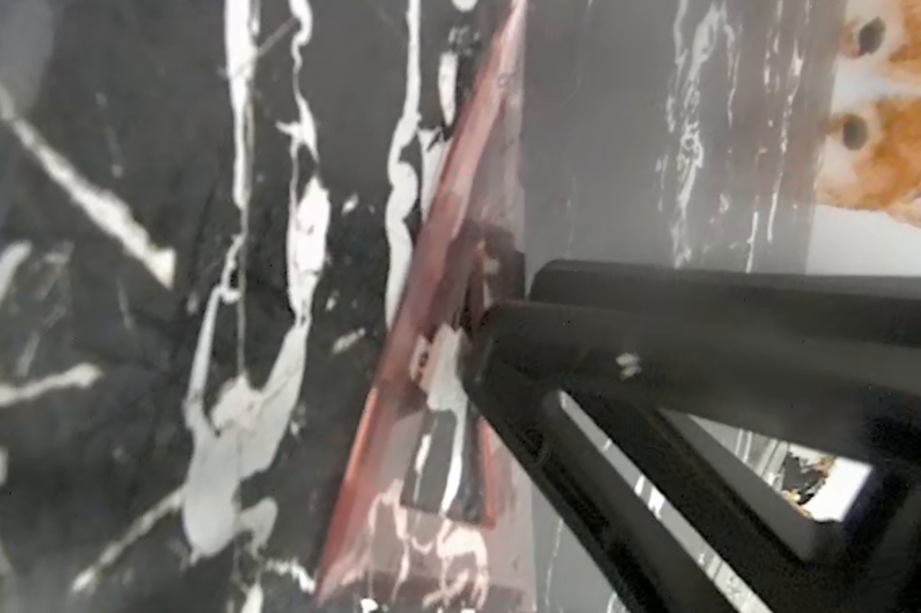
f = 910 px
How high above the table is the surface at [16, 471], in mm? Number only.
0

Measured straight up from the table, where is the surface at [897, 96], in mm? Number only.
24

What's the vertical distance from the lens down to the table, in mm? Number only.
61

